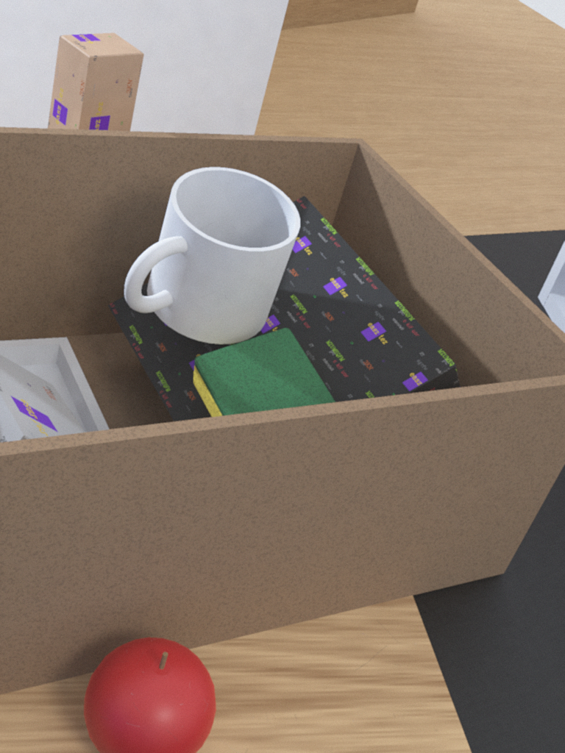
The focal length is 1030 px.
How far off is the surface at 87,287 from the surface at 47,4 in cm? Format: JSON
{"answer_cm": 149.4}
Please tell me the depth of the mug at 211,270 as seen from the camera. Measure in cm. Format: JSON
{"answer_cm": 60.7}
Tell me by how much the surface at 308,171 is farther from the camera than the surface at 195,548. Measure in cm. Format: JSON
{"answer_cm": 25.9}
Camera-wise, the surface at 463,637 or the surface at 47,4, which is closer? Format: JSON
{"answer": "surface at 463,637"}
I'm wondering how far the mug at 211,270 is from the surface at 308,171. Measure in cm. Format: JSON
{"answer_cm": 21.1}
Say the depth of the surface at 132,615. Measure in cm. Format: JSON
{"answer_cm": 53.9}
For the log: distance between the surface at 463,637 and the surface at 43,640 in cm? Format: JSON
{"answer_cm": 26.9}
